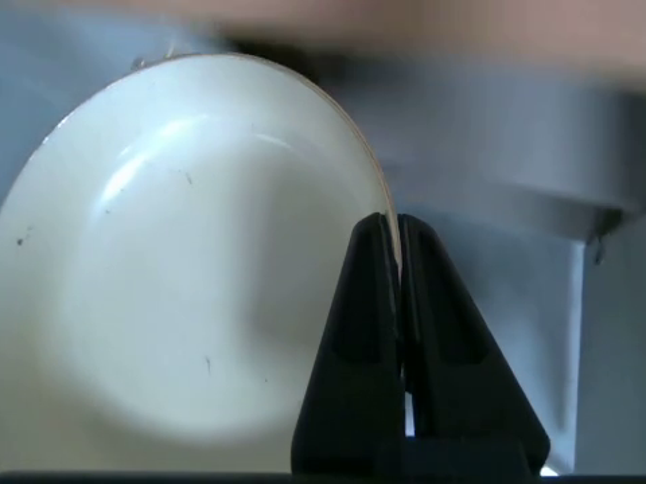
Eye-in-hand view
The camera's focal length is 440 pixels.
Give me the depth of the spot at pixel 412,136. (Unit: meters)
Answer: 0.550 m
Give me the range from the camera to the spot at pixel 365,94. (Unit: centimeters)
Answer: 57.4 cm
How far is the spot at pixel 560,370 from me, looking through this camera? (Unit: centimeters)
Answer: 79.0 cm
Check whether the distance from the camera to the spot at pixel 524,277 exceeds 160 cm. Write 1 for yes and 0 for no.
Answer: 0
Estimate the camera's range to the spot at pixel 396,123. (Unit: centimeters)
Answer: 56.0 cm
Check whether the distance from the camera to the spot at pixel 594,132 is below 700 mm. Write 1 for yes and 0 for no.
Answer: 1
